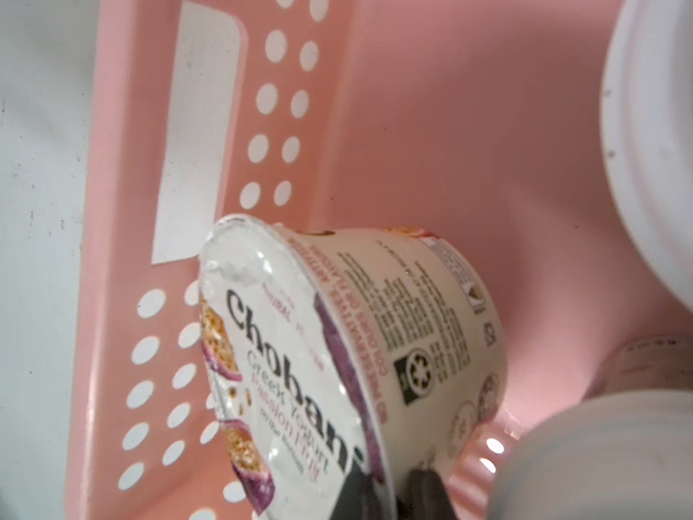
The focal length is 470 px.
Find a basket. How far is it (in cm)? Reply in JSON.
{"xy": [382, 118], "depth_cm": 16.6}
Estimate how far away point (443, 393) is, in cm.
9.7
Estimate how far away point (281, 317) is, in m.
0.101
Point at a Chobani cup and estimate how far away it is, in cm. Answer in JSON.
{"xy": [354, 349], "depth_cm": 8.6}
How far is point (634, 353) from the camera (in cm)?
12.9
